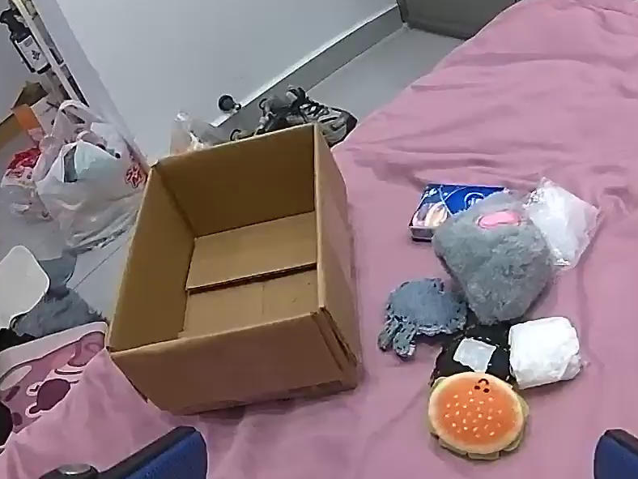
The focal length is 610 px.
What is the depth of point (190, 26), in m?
1.344
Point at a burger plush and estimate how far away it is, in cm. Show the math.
Location: (478, 412)
Endpoints: (428, 416), (526, 416)
Apparent span = 526 − 428 = 98 px
Real span ≈ 6.1 cm
Depth = focal length × real span / apparent span = 610 × 6.1 / 98 = 38.0 cm
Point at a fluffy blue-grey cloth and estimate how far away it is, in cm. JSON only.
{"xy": [419, 306], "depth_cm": 44.8}
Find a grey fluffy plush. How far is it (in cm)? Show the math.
Location: (500, 267)
Endpoints: (468, 209), (528, 307)
Apparent span = √((528 − 468)² + (307 − 209)²) = 115 px
Real span ≈ 7.7 cm
Depth = focal length × real span / apparent span = 610 × 7.7 / 115 = 40.8 cm
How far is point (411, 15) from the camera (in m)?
1.778
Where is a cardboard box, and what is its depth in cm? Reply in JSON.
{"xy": [235, 306], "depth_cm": 50.2}
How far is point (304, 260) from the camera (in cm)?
51.6
